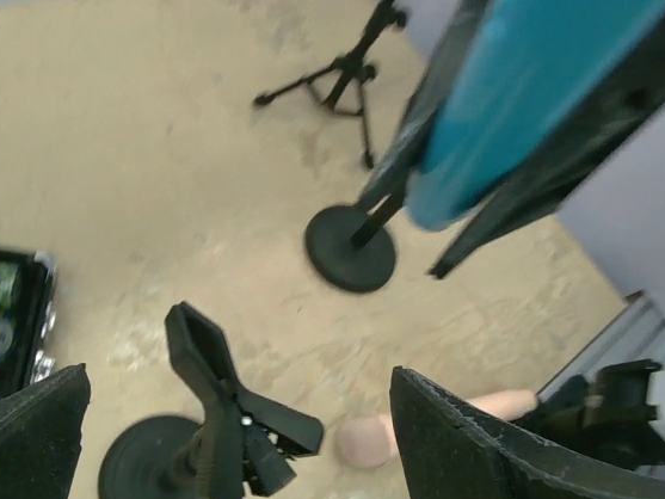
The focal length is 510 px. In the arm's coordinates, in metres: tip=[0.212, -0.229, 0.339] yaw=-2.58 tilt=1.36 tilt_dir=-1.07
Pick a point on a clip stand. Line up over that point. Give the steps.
Clip stand: at (257, 426)
Where the gripper would land: (206, 418)
Gap right in the image ≈ 0.019 m
Gap up in the image ≈ -0.001 m
Image right, in the arm's axes = (cos(yaw), sin(yaw)) = (cos(-2.58), sin(-2.58)) = (-0.846, -0.533)
Image up, in the arm's axes = (-sin(yaw), cos(yaw)) = (0.533, -0.846)
Move = gap right × image right + gap up × image up = 0.019 × (-0.846, -0.533) + (-0.001) × (0.533, -0.846) = (-0.017, -0.009) m
New position = tip + move = (0.212, -0.229) + (-0.017, -0.009) = (0.195, -0.238) m
Distance to move = √((-0.017)² + (-0.009)²) = 0.019 m
Lined up before moving (within 0.02 m)? 0.019 < 0.02, so yes
